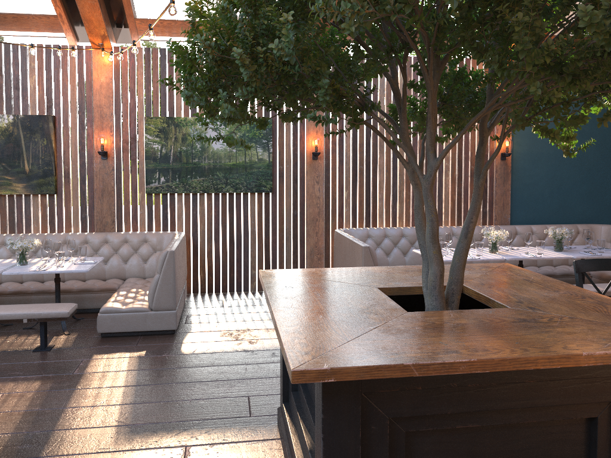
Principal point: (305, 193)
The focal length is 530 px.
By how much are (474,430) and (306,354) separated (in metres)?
0.81

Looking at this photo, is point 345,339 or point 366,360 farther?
point 345,339

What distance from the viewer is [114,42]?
271 inches

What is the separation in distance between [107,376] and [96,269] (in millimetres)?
2542

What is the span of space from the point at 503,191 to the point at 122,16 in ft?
18.6

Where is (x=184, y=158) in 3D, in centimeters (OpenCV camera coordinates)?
(-157, -46, 688)

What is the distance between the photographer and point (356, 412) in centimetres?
194

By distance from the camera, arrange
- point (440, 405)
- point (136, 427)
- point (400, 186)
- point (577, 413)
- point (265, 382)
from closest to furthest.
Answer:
point (440, 405)
point (577, 413)
point (136, 427)
point (265, 382)
point (400, 186)

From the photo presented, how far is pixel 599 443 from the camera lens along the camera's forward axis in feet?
7.18

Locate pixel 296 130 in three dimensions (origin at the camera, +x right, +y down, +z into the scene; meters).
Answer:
(-0.12, -0.86, 7.15)

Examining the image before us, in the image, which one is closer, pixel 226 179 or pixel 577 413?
pixel 577 413

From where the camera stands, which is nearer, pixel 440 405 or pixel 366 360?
pixel 366 360

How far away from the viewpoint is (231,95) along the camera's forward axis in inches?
101

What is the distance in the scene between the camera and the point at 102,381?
4.15 m

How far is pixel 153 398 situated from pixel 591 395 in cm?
291

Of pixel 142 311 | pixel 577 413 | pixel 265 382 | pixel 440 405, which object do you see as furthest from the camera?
pixel 142 311

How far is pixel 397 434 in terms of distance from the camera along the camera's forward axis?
205 cm

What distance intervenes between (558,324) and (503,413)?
0.46 metres

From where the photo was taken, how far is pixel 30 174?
6.60 metres

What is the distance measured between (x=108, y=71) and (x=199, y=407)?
4669 mm

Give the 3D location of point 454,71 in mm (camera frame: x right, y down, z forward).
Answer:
(1034, -845, 3668)

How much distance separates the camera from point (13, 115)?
654 cm

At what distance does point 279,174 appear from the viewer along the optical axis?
7.14 metres
